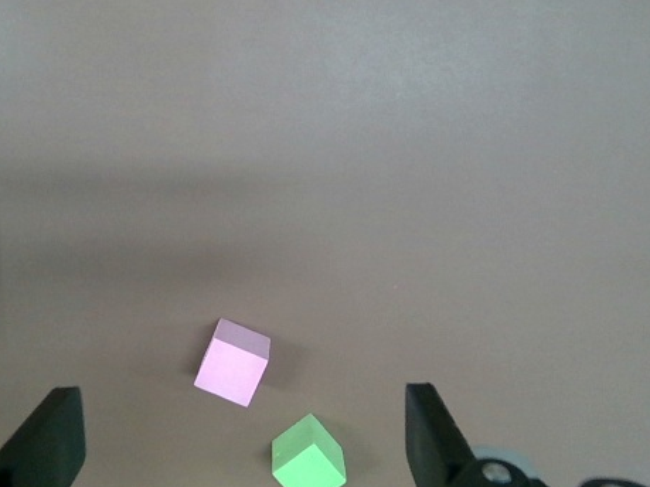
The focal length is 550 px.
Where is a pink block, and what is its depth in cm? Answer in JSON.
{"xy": [237, 358], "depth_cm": 58.1}
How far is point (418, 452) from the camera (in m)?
0.136
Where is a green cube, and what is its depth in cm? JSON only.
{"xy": [309, 462], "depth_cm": 59.5}
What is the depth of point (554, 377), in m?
0.631
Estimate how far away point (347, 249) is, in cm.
61.5
